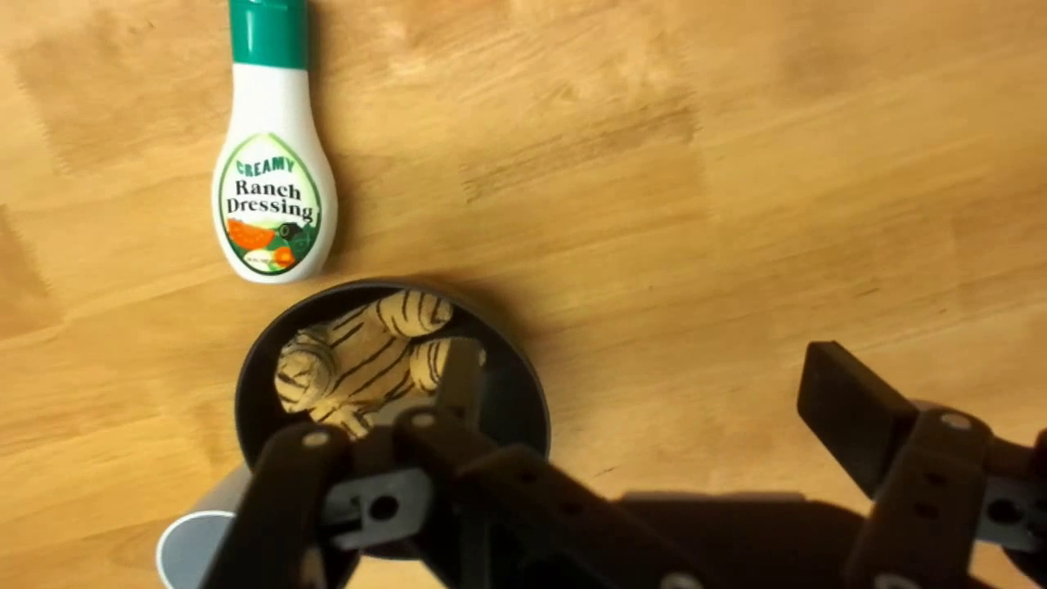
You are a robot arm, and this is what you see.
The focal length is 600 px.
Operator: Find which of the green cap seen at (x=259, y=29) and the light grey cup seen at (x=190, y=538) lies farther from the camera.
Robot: It would be the light grey cup.
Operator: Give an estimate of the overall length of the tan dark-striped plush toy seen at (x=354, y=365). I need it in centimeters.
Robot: 9.6 centimeters end to end.
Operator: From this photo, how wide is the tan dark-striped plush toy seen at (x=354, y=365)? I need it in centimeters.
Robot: Maybe 5.7 centimeters.
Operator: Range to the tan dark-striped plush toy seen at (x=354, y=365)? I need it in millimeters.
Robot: That's 323 millimeters.
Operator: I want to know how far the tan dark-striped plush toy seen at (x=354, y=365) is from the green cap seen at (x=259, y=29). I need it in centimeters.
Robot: I get 17.2 centimeters.
